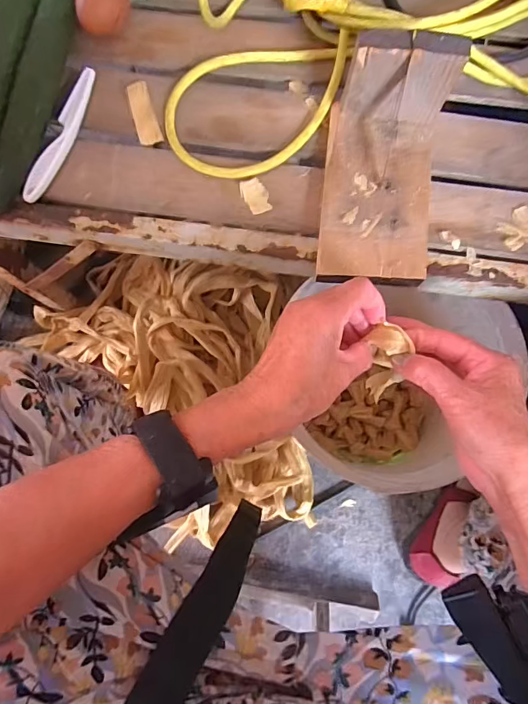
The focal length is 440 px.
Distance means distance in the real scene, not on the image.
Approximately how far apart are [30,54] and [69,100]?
0.05 metres

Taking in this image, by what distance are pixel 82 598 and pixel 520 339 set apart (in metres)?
0.46

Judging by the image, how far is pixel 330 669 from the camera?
0.29 m

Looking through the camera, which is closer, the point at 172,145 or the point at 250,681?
the point at 250,681

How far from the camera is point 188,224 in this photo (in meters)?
0.37

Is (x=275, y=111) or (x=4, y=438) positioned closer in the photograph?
(x=4, y=438)

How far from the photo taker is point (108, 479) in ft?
0.78

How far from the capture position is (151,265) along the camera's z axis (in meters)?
0.67

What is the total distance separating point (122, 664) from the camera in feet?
0.92

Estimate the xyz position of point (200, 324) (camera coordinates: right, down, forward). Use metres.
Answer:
(-0.091, -0.040, 0.624)

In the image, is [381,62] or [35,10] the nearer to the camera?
[381,62]

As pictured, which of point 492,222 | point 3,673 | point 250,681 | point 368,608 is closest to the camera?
point 3,673

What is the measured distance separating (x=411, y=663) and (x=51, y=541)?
0.801ft

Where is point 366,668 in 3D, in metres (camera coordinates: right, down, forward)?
(0.068, 0.210, 0.289)

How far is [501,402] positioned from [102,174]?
1.201 feet

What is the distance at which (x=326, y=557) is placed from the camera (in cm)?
65.1

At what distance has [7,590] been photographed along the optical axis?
0.688 ft

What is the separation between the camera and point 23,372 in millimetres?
286

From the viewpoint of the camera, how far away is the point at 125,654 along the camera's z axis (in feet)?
0.93

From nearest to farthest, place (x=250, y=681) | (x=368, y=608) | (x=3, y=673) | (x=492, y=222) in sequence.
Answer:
(x=3, y=673), (x=250, y=681), (x=492, y=222), (x=368, y=608)

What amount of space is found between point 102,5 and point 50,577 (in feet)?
1.51

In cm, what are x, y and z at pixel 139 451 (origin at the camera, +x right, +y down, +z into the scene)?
(-7.0, 5.6, 24.4)

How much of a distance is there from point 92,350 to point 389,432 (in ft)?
1.51
